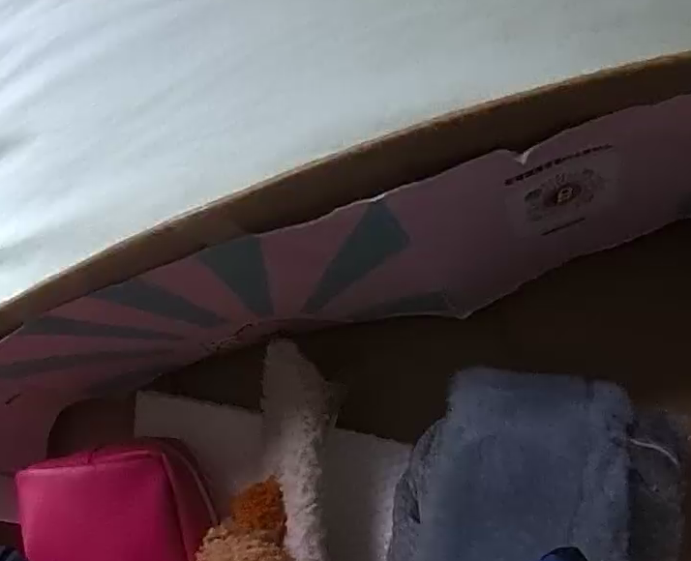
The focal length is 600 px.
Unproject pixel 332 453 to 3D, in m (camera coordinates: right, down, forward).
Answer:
(-0.004, 0.055, 0.186)

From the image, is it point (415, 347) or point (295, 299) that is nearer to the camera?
point (295, 299)

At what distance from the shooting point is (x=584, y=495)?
114 mm

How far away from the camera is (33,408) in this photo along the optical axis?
0.705 ft

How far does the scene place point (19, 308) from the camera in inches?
5.55

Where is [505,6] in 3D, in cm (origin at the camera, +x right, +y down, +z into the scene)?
(6.2, -10.6, 20.4)

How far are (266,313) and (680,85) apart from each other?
125mm

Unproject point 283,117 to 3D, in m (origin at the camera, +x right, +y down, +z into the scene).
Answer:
(-0.023, -0.065, 0.229)

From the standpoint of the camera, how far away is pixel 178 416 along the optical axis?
20.9 centimetres

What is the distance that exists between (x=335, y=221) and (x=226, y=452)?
111mm

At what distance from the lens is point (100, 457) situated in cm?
17.6

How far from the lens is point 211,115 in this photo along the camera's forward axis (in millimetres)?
242

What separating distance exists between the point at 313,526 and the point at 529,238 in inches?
3.95

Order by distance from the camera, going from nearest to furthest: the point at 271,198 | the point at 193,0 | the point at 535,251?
the point at 271,198, the point at 535,251, the point at 193,0

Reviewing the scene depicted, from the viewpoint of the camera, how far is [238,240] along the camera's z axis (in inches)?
4.98

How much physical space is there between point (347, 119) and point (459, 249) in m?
0.09

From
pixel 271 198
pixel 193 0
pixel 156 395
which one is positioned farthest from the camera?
pixel 193 0

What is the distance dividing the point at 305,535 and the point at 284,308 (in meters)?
0.07

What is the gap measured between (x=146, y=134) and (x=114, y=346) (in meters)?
0.12

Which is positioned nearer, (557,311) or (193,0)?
(557,311)

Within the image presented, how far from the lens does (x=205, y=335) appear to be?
0.18 meters

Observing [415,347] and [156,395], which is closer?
[415,347]

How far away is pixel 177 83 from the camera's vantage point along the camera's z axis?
25.3cm
